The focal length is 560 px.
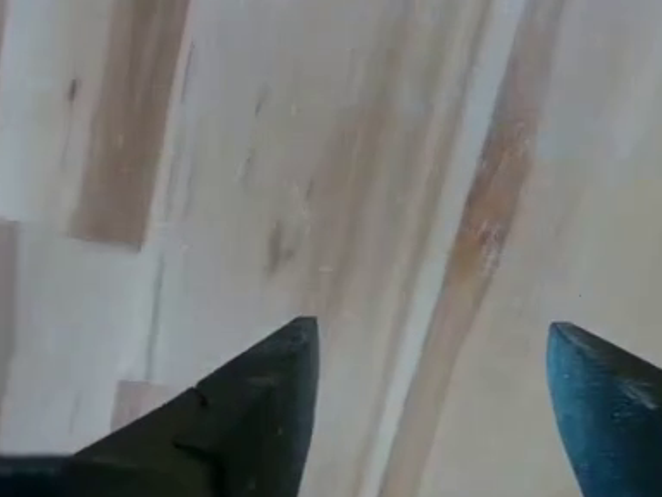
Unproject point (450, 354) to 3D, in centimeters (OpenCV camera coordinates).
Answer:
(3.8, 3.4, 17.4)

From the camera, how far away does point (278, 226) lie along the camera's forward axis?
0.543 ft

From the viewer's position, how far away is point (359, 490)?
7.30 inches

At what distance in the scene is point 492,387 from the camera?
0.18 meters

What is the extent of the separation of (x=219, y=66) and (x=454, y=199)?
0.07 m

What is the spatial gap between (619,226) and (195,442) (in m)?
0.15

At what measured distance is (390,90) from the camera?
156 mm

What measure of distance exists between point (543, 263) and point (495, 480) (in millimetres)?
77

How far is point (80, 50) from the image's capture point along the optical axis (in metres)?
0.16

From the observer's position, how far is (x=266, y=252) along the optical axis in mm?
167

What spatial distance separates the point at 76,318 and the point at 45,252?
0.02m

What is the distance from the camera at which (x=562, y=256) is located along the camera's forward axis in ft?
0.55

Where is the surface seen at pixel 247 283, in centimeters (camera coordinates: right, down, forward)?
(-2.4, 1.1, 16.9)

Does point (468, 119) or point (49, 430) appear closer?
point (468, 119)

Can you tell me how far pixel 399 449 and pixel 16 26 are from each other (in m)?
0.16

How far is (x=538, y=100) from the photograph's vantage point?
6.14 inches

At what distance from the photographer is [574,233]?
165 mm

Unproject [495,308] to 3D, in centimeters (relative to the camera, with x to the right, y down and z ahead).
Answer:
(5.2, 1.9, 17.0)

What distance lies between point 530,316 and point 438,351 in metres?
0.03

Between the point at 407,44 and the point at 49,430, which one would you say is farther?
the point at 49,430
